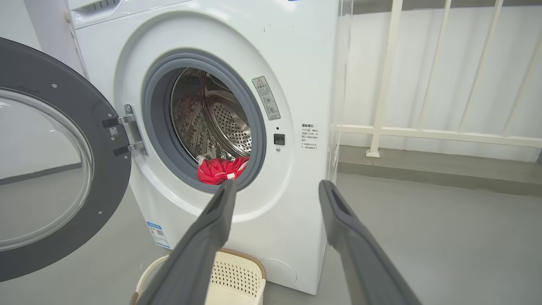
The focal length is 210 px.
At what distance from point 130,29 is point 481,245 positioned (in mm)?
1153

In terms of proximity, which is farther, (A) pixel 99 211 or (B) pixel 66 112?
(A) pixel 99 211

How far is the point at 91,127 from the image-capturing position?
445mm

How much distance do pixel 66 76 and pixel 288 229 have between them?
0.565 metres

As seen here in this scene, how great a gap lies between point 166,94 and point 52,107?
21.9 cm

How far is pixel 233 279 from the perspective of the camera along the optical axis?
0.568m

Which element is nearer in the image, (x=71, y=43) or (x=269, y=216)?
(x=269, y=216)

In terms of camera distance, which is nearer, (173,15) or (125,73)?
(173,15)

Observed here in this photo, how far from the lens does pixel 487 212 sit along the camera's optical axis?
75.7cm

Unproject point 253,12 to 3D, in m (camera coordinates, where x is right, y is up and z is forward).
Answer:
(-0.023, 0.212, 0.317)

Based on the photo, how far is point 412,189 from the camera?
92.9cm

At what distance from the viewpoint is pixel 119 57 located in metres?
0.446

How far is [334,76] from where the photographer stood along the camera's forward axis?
1.051ft

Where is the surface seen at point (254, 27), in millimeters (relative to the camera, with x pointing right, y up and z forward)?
(-23, 193, 325)

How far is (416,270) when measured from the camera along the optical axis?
1.939ft

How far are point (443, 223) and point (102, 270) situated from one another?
1.217 meters

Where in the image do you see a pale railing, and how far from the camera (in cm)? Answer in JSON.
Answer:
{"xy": [384, 84], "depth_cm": 93.3}

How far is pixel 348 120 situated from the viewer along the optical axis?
109.7 cm
